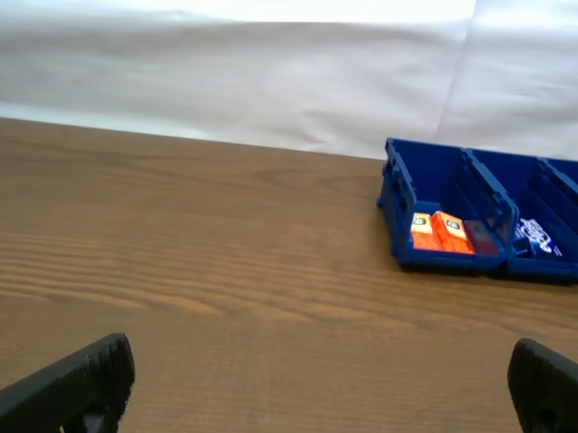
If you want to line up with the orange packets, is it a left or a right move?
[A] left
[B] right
B

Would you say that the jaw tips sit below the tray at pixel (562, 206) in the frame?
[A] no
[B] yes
B

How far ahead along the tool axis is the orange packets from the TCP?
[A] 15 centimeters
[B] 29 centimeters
B

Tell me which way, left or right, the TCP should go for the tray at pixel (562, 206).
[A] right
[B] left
A

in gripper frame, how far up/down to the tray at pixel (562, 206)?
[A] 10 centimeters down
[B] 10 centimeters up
A

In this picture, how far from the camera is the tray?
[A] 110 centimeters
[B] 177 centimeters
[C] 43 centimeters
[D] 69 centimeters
C

